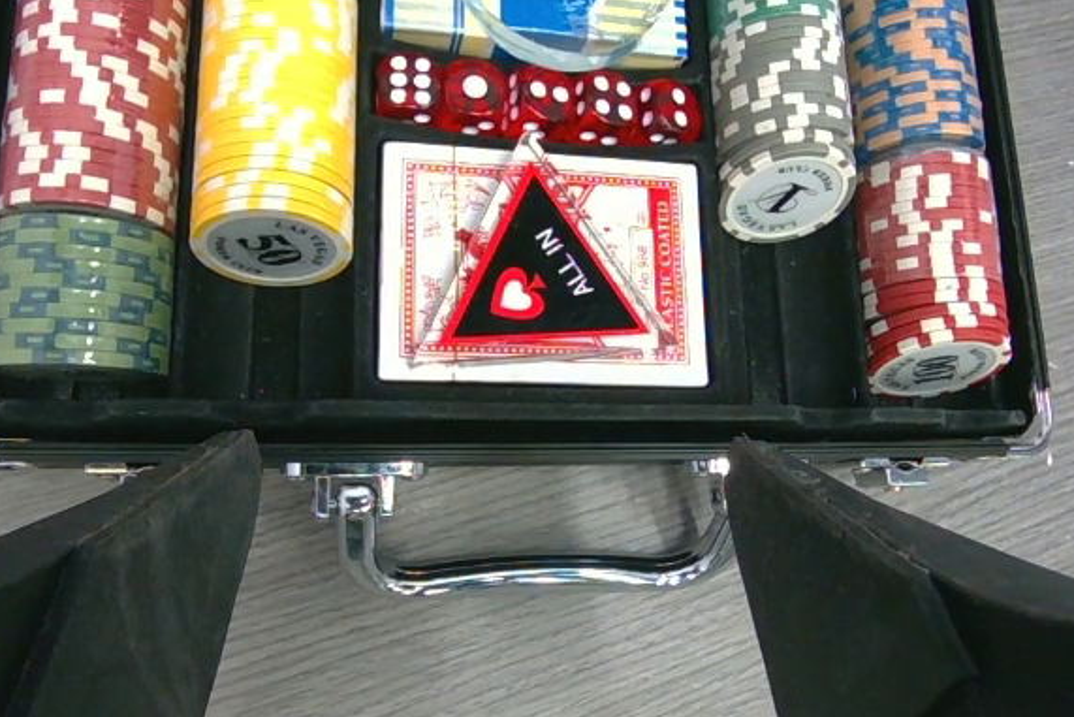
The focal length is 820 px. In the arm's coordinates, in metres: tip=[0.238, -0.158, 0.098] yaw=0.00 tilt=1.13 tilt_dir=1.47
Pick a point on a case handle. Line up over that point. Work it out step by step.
Case handle: at (356, 493)
Where the gripper would land: (429, 496)
Gap right in the image ~ -0.021 m
Gap up in the image ~ -0.002 m
Image right, in the arm's axes = (cos(yaw), sin(yaw)) = (cos(0.00), sin(0.00)) = (1.000, 0.000)
Image up, in the arm's axes = (-sin(yaw), cos(yaw)) = (0.000, 1.000)
Move = gap right * image right + gap up * image up = -0.021 * (1.000, 0.000) + (-0.002) * (0.000, 1.000) = (-0.021, -0.002) m
Target = tip + move = (0.238, -0.158) + (-0.021, -0.002) = (0.217, -0.160) m
Length of the move = sqrt((-0.021)**2 + (-0.002)**2) = 0.021 m
Lined up to begin with (within 0.02 m)? 0.021 >= 0.02, so no
